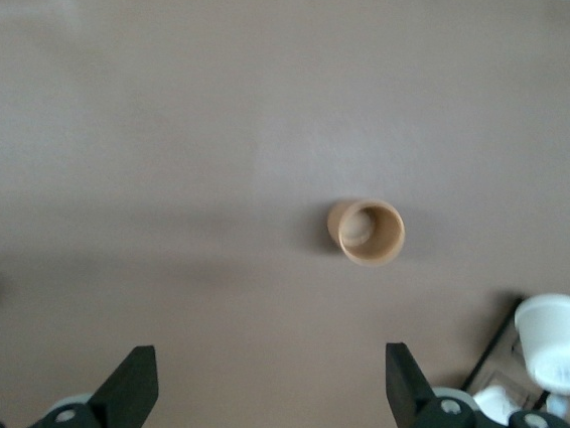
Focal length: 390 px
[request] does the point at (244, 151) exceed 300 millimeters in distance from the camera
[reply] Yes
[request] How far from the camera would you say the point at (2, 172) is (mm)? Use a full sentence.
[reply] The point at (2, 172) appears at a camera distance of 591 millimeters.
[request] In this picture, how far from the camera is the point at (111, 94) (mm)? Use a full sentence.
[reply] The range from the camera to the point at (111, 94) is 582 millimeters.
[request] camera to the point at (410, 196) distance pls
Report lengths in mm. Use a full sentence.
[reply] Measured from the camera, the point at (410, 196) is 600 millimeters away.
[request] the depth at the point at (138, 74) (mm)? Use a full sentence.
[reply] The point at (138, 74) has a depth from the camera of 580 millimeters.
